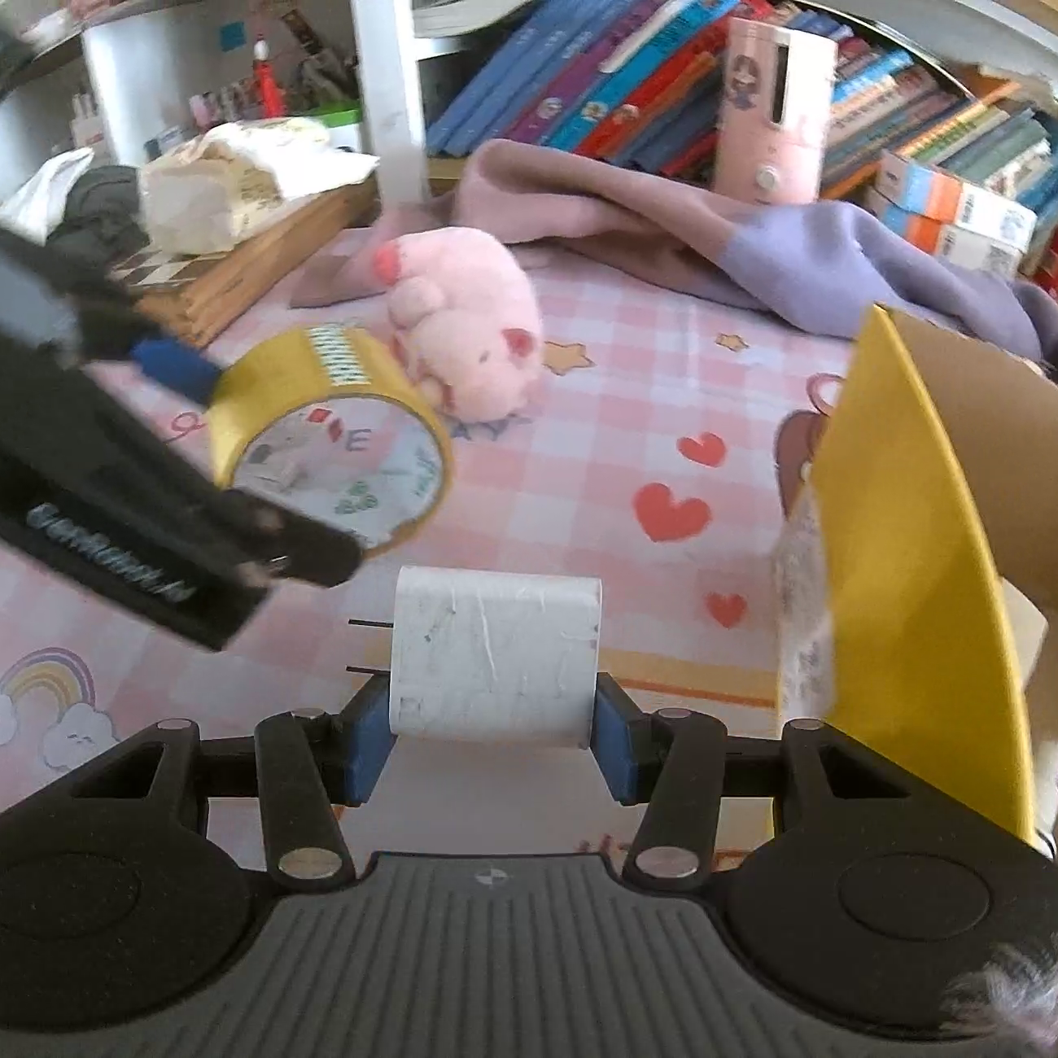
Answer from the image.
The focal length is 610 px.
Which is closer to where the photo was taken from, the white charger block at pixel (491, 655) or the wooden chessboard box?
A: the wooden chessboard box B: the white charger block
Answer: B
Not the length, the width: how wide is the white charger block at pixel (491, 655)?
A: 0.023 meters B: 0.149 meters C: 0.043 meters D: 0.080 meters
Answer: C
